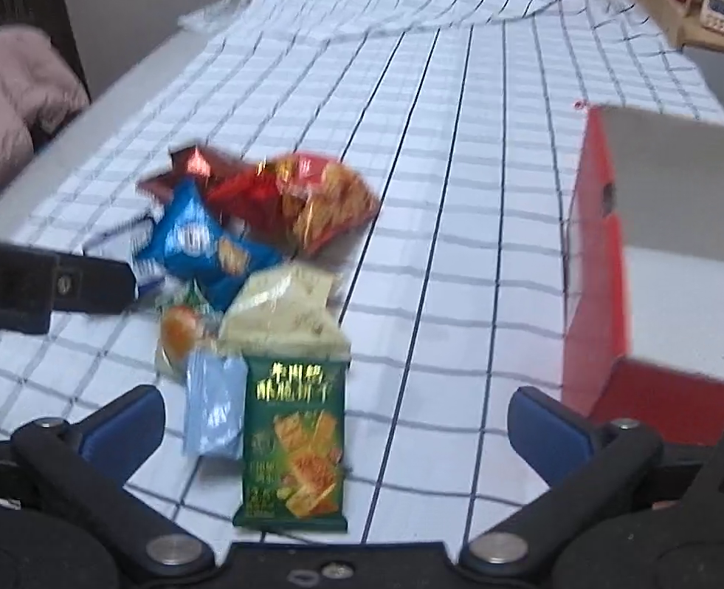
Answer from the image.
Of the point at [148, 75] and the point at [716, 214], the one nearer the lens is the point at [716, 214].
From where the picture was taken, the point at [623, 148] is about 33.3 cm away.
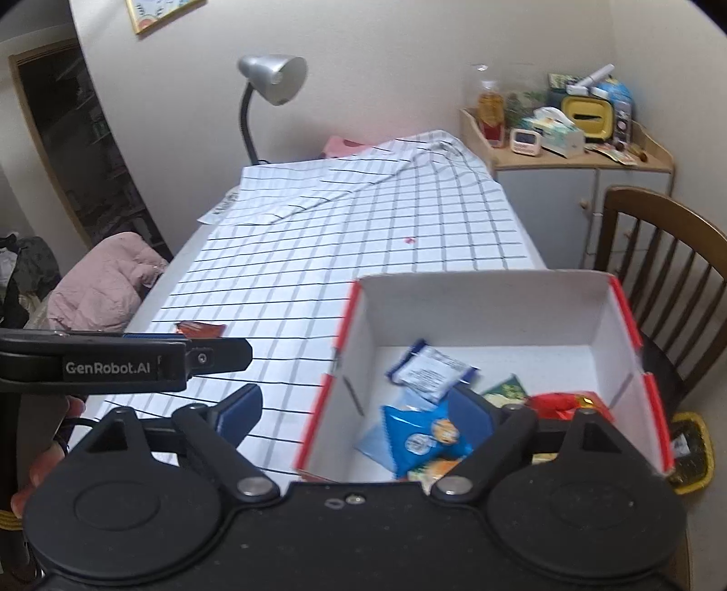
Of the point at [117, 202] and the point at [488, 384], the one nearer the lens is the point at [488, 384].
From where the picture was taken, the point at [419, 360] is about 37.9 cm away.
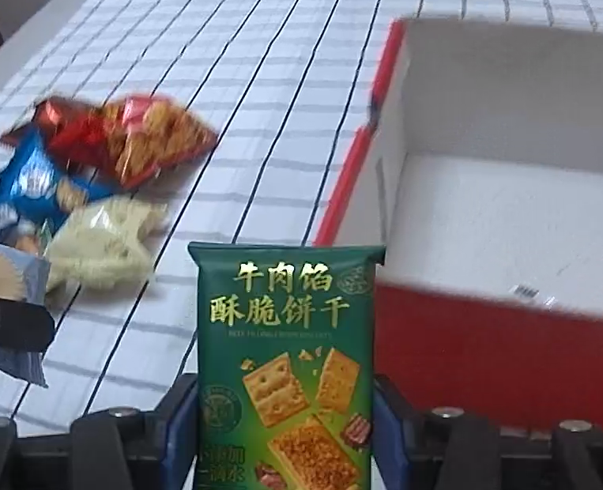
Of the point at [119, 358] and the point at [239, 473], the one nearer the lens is the point at [239, 473].
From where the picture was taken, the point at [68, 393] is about 32.3 cm away.
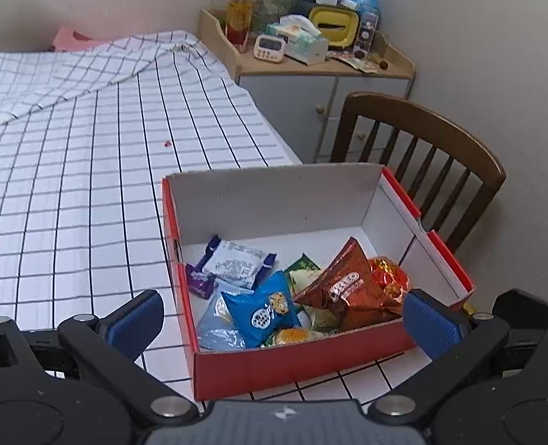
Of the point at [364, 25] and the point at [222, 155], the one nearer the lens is the point at [222, 155].
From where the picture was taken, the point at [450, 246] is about 95.3 cm away.
